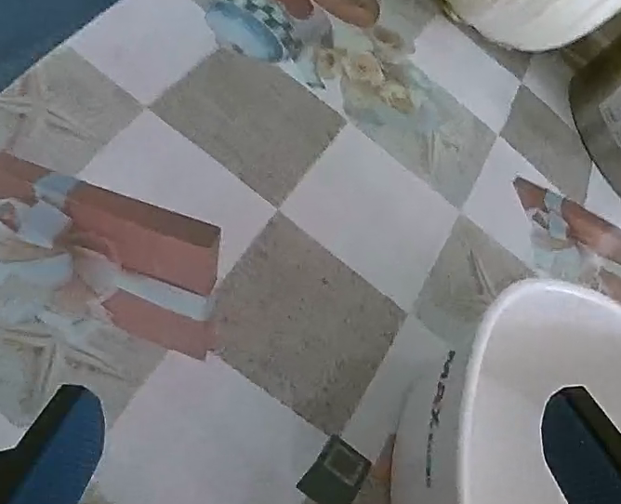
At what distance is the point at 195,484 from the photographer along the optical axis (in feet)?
0.57

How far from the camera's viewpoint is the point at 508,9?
0.911 ft

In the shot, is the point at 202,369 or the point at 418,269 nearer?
the point at 202,369

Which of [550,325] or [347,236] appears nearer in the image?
[550,325]

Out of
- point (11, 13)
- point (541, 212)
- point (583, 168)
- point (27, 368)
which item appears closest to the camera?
point (27, 368)

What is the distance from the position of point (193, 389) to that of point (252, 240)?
0.06 meters

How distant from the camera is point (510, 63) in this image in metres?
0.33

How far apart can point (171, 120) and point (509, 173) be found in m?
0.17

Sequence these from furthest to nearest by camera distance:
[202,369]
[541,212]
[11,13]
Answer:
[541,212], [11,13], [202,369]

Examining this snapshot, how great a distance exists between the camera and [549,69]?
13.73 inches

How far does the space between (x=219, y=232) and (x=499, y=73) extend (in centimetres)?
20.9

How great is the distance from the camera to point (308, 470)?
188 mm

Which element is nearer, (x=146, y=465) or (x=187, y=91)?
(x=146, y=465)

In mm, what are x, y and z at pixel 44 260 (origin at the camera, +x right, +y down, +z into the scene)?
(-91, 4, 181)

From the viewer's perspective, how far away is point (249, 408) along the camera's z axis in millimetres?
189

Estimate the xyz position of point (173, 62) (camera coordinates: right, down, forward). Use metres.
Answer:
(-0.059, -0.081, 0.231)

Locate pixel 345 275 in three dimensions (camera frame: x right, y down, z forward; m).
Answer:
(0.014, 0.009, 0.223)

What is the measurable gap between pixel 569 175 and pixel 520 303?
170 mm

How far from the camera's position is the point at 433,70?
293mm

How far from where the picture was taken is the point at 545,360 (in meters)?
0.21

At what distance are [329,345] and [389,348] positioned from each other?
25 mm

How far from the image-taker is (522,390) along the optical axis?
0.23 metres
